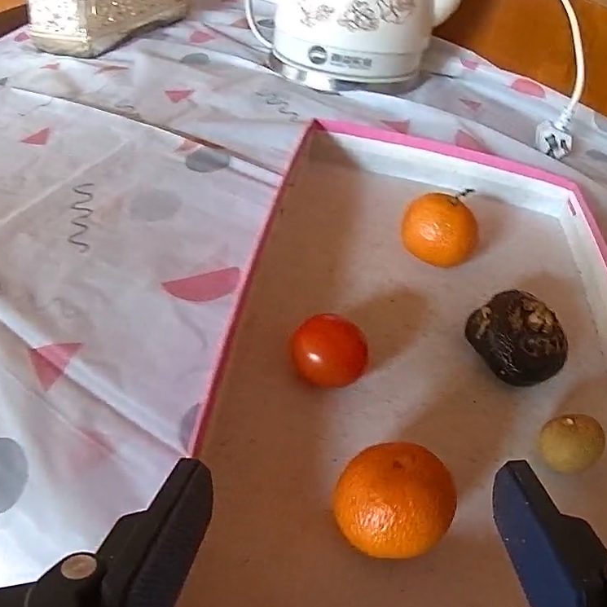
Let's figure out how wide the tomato near (x=330, y=351) is. Answer in a sentence. Answer: That'd be about 2.9 centimetres.
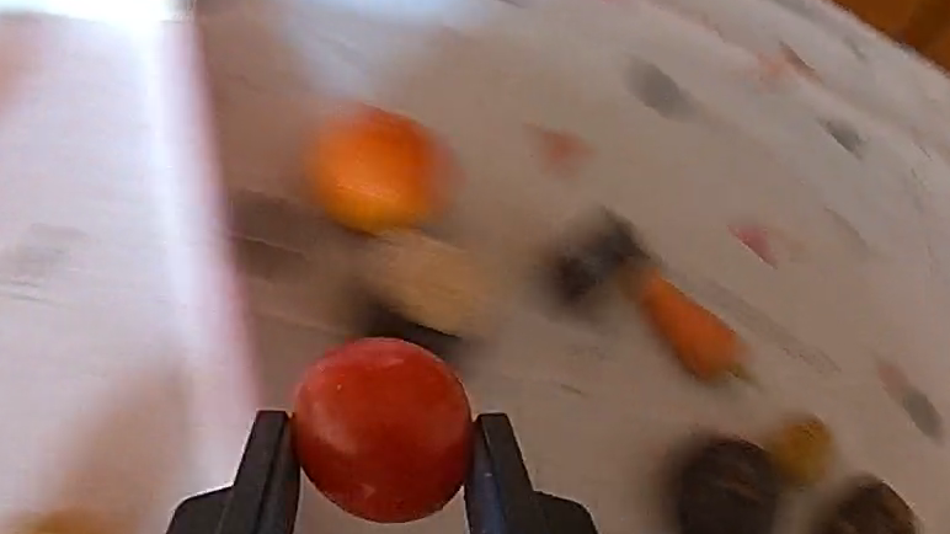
Let's figure out how wide the orange near (x=373, y=164) is. Answer in a sentence. Answer: That'd be about 4.2 centimetres.
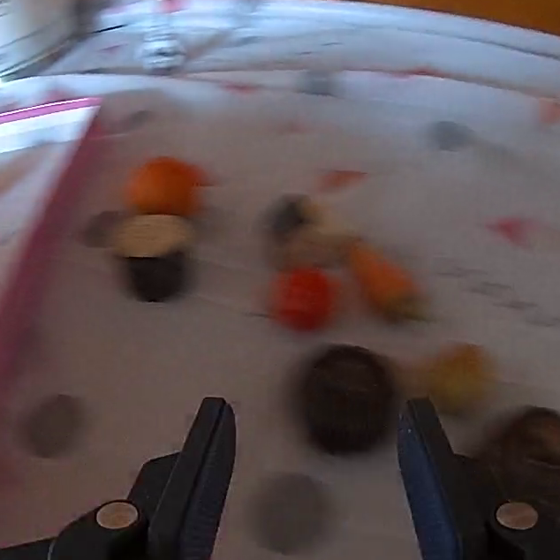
Let's figure out how wide the red tomato near (x=305, y=294) is. Answer in a sentence. Answer: That'd be about 2.6 centimetres.
